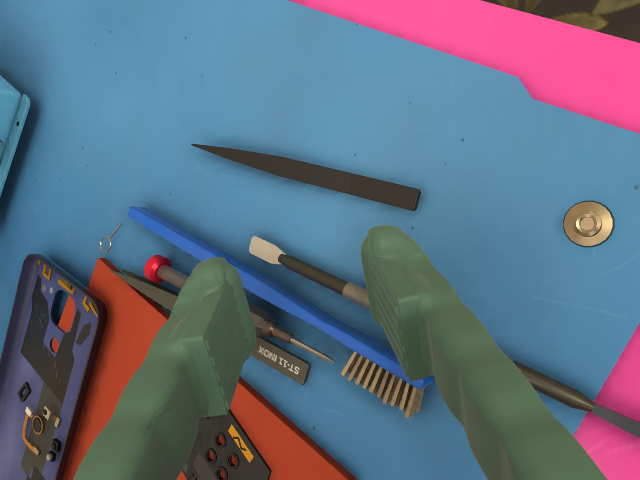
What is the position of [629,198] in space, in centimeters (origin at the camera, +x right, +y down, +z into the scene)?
(9.5, -1.3, 17.0)

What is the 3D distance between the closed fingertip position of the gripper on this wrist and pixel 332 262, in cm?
5.4

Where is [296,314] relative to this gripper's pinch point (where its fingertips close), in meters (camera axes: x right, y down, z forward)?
(-0.005, 0.014, 0.049)

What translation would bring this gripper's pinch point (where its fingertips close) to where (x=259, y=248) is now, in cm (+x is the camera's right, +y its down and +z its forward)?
(-2.3, -1.2, 7.0)

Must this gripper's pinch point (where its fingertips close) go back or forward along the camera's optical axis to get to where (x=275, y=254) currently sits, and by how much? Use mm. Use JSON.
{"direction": "forward", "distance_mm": 65}

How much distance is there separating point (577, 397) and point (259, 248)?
0.450ft

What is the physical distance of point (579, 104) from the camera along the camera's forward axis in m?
0.180

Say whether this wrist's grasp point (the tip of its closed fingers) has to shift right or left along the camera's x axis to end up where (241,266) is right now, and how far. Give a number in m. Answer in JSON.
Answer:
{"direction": "left", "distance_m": 0.031}

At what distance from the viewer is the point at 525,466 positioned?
0.286ft

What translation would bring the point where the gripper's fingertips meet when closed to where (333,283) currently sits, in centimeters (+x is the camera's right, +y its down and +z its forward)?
(1.0, 0.1, 4.6)

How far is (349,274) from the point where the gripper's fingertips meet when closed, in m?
0.051

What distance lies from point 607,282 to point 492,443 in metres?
0.096

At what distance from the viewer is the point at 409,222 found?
21.1 centimetres

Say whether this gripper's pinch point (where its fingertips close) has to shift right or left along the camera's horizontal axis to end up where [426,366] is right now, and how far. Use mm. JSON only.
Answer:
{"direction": "right", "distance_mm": 32}

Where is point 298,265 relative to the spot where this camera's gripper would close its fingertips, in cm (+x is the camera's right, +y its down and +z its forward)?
(-0.5, -0.5, 5.5)

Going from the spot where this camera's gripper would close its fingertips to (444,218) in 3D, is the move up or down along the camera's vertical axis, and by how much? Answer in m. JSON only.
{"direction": "up", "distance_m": 0.024}

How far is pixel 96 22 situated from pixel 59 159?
0.275 ft

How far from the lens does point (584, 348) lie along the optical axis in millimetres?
177

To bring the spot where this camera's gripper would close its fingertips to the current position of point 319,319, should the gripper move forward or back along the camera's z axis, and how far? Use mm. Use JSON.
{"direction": "forward", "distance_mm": 44}

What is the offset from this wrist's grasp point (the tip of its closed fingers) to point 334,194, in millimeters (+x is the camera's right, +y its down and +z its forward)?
(10, -35, 53)
